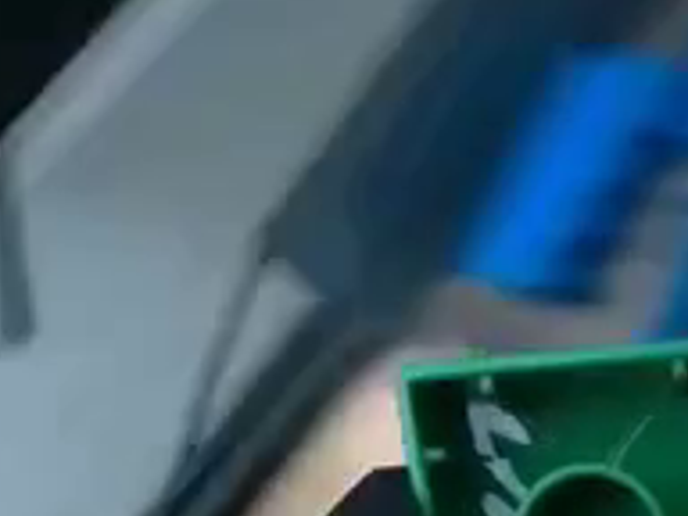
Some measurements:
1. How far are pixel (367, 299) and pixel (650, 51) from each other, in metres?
Approximately 0.106 metres.
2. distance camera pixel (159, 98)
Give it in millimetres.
Approximately 1514 millimetres.
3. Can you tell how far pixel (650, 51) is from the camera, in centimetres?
31.2 centimetres, roughly.
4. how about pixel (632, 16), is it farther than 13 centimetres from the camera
yes
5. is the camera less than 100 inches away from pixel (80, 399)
yes
